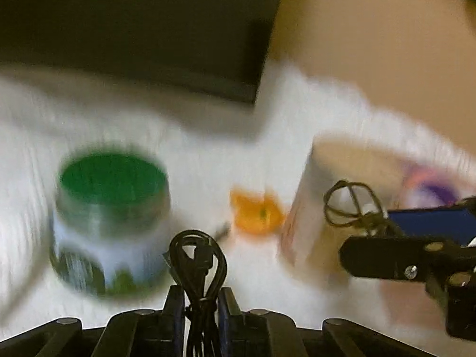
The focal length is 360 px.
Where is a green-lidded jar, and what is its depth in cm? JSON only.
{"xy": [111, 220], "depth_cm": 19.6}
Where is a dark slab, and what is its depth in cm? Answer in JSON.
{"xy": [83, 1], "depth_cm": 29.6}
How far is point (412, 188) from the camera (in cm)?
34.9
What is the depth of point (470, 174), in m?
0.383
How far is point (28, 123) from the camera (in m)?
0.329
